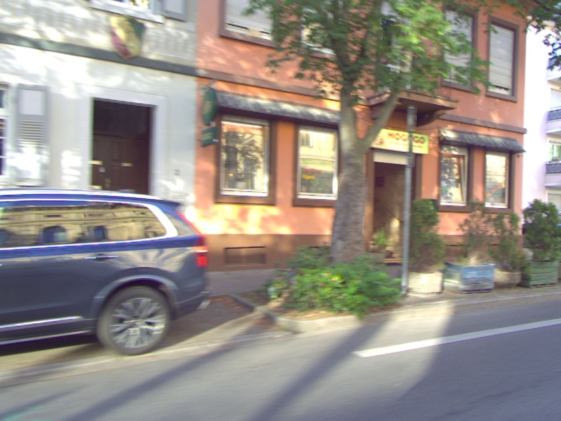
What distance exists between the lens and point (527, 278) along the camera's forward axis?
9.77 metres

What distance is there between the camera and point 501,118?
48.8 ft

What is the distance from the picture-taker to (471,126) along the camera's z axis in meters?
14.2

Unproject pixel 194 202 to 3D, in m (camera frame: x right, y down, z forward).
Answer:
(-1.86, -0.17, 10.02)

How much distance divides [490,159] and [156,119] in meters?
11.3

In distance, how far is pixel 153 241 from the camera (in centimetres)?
544

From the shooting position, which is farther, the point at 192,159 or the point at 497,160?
the point at 497,160

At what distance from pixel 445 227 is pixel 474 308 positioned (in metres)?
5.86

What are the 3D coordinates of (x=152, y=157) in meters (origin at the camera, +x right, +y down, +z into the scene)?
(-2.70, -1.07, 9.71)

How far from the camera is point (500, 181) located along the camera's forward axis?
15.1m

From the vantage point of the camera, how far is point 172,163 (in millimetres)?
9754

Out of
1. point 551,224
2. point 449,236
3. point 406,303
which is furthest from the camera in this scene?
point 449,236

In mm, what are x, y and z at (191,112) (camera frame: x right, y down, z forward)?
(-1921, -2037, 9957)

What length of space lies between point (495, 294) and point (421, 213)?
2326 millimetres

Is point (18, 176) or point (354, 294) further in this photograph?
point (18, 176)

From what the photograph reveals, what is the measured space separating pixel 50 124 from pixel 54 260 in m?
4.91

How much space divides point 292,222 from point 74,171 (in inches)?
194

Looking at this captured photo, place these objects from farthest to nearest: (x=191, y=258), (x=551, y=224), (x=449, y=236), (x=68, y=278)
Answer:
(x=449, y=236), (x=551, y=224), (x=191, y=258), (x=68, y=278)

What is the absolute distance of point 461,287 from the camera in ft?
28.5

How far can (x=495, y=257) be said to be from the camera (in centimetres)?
968

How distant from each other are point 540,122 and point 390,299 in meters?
20.8

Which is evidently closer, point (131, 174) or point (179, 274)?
point (179, 274)

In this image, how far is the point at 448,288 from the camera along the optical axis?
8841 millimetres
